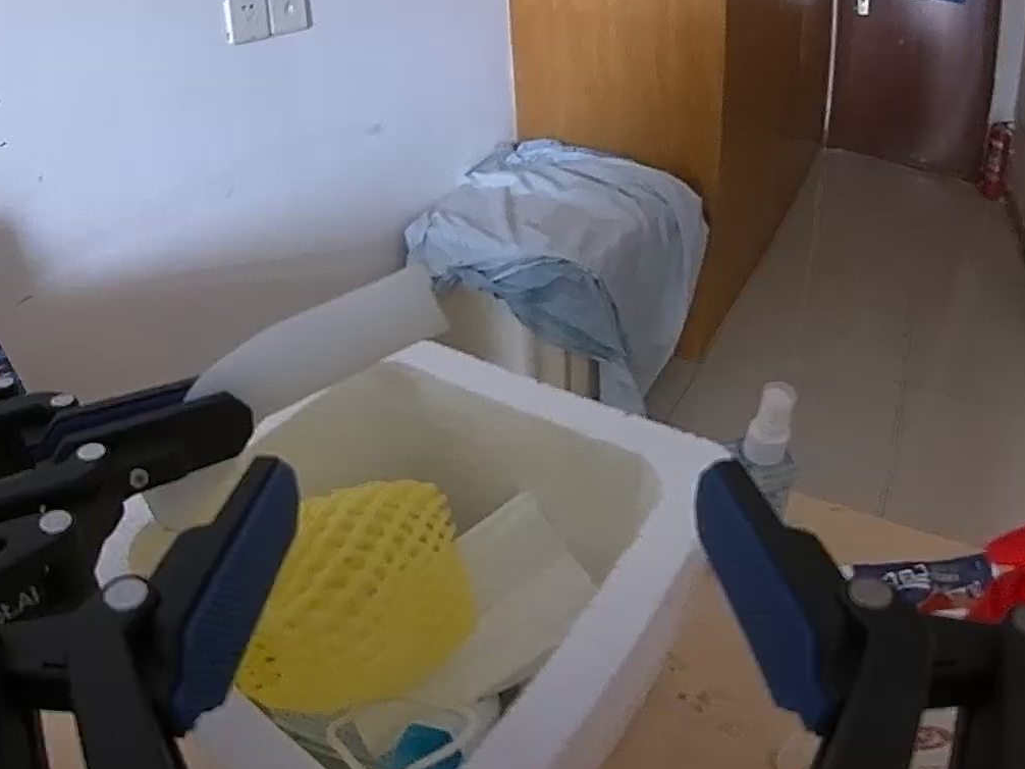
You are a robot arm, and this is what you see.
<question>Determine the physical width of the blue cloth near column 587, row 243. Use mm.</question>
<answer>648 mm</answer>
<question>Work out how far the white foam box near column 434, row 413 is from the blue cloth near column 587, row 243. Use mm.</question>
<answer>1007 mm</answer>
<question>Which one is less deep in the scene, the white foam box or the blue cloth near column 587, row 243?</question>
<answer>The white foam box</answer>
